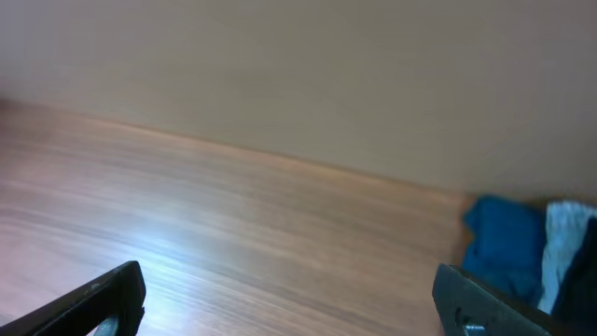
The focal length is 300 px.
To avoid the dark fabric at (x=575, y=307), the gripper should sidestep left.
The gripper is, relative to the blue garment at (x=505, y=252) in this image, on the left.
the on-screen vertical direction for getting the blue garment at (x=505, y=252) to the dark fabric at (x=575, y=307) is down
